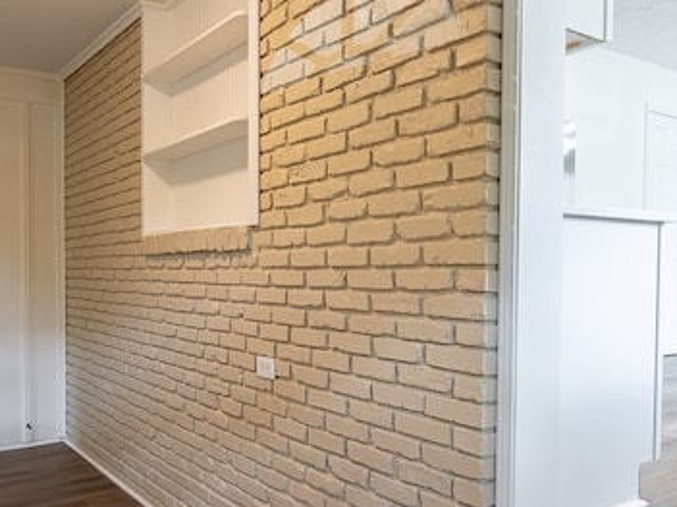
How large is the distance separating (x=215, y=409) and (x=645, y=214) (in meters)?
1.89

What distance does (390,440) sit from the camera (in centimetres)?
205

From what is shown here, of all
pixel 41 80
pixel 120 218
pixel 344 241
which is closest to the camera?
pixel 344 241

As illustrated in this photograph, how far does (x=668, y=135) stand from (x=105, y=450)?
540 centimetres

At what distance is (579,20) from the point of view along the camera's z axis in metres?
2.07

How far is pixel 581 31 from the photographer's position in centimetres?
209

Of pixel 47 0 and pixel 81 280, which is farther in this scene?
pixel 81 280

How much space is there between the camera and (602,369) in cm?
217

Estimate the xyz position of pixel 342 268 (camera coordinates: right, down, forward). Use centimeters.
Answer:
(1, 5, 227)

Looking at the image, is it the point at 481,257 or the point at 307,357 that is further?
the point at 307,357

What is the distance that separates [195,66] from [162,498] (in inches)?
90.0

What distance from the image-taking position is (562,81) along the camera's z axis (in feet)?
6.27

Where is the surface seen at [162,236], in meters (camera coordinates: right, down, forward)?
(-0.92, -0.09, 3.38)

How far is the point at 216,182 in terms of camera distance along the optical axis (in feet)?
10.9

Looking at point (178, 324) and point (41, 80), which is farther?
point (41, 80)

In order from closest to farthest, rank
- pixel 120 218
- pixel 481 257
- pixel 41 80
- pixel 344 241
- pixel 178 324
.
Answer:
1. pixel 481 257
2. pixel 344 241
3. pixel 178 324
4. pixel 120 218
5. pixel 41 80

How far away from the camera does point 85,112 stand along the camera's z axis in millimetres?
4482

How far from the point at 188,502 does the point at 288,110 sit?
1953 millimetres

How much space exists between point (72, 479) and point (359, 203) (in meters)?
2.90

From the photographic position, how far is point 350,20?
2.28m

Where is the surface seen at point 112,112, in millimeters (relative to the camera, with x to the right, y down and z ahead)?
(-1427, -885, 4071)

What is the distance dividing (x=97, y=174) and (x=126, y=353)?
4.17ft

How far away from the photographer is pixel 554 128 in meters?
1.88
